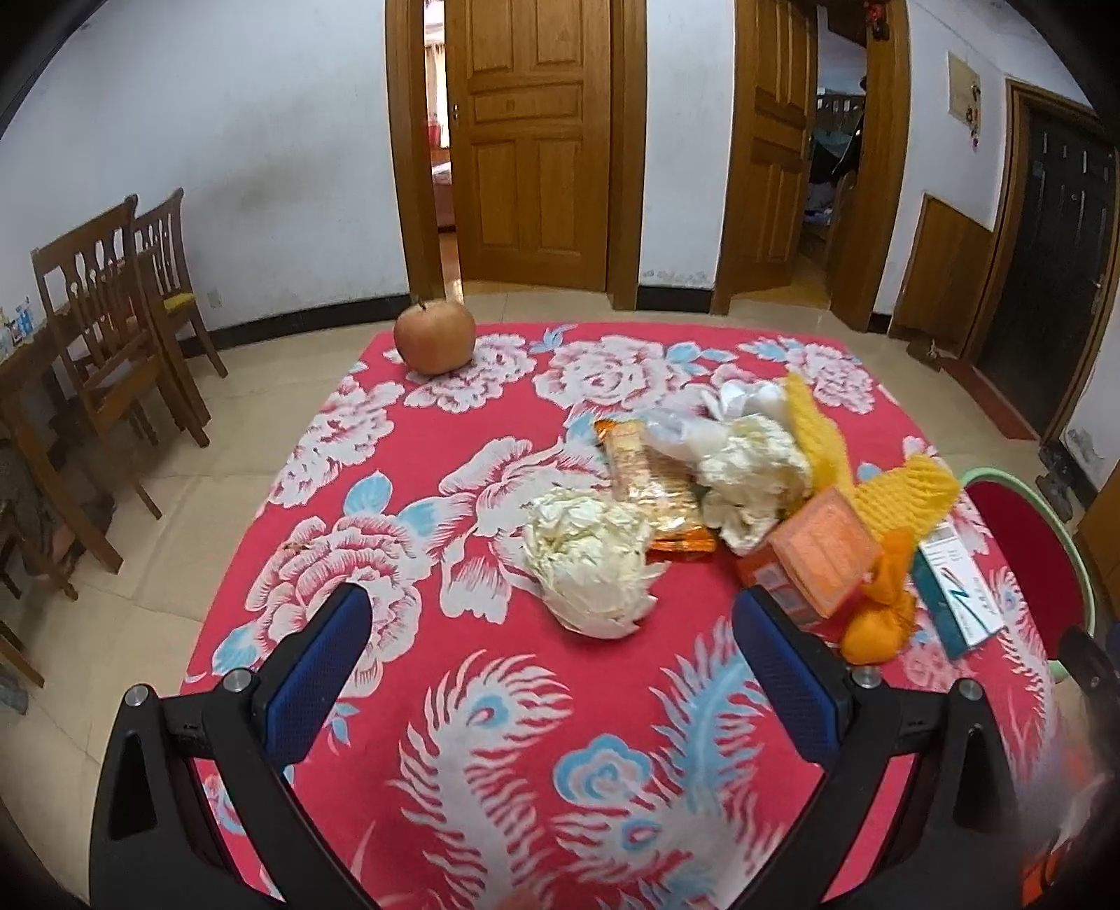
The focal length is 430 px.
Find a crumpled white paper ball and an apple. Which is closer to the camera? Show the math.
Crumpled white paper ball: at (592, 561), depth ≈ 17.1 cm
Apple: at (435, 337), depth ≈ 32.7 cm
Compare the depths: 17.1 < 32.7
Closer: crumpled white paper ball
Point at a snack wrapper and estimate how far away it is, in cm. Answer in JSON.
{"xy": [655, 491], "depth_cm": 22.9}
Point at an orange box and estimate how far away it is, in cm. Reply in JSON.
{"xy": [816, 561], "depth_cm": 15.4}
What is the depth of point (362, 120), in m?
1.147
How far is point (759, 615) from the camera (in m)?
0.095
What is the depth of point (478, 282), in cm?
211.1
